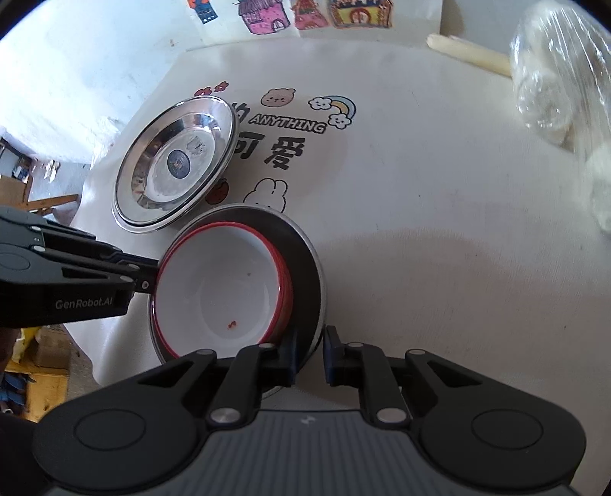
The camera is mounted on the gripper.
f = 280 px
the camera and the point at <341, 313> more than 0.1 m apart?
Yes.
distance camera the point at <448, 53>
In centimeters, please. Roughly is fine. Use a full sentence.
The point at <448, 53> sits 23 cm from the camera.
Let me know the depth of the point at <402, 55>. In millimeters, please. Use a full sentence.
The camera sees the point at <402, 55> at a depth of 253 mm.
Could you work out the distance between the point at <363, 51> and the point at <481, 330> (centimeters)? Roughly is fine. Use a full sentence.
Taking depth into account, the point at <363, 51> and the point at <481, 330> are 33 cm apart.
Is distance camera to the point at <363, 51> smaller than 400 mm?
Yes.
